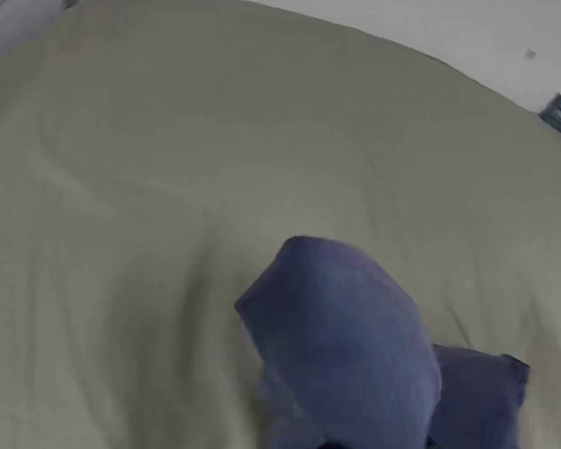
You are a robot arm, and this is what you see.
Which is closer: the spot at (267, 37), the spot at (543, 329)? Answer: The spot at (543, 329).
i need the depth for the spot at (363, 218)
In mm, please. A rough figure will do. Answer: 365 mm.
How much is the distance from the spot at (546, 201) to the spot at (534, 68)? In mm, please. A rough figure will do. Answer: 722 mm.
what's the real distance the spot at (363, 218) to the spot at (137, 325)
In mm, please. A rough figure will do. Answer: 259 mm.
